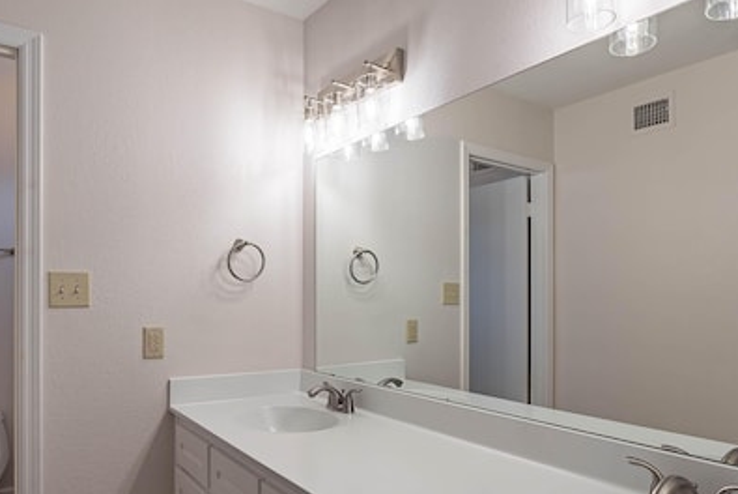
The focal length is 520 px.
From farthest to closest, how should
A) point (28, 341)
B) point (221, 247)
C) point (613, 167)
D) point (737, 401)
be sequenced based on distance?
1. point (221, 247)
2. point (28, 341)
3. point (613, 167)
4. point (737, 401)

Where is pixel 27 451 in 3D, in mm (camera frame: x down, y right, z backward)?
(658, -1097, -1611)

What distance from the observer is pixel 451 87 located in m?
1.64

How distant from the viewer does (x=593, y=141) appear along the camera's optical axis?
1289 millimetres

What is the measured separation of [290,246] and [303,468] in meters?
1.17

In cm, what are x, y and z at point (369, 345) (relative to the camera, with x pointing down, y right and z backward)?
(37, 0, -192)

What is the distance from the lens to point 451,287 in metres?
1.62

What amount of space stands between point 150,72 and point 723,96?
5.77ft

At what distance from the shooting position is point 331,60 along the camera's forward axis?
7.06ft

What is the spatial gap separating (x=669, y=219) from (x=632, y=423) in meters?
0.45

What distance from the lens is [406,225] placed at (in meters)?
1.86

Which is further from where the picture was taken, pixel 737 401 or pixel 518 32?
pixel 518 32

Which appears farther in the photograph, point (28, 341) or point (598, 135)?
point (28, 341)

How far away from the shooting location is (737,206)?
104 centimetres

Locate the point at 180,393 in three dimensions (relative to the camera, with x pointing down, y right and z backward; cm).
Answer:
(55, -70, -190)

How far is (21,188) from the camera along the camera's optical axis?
168cm

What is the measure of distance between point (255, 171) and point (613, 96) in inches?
53.8

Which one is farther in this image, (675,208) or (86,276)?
(86,276)

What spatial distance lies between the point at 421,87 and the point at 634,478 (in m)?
1.27

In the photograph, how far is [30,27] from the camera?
174 centimetres

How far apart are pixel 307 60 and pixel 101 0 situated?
792 mm

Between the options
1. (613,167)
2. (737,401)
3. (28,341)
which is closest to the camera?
(737,401)

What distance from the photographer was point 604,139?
1.27m
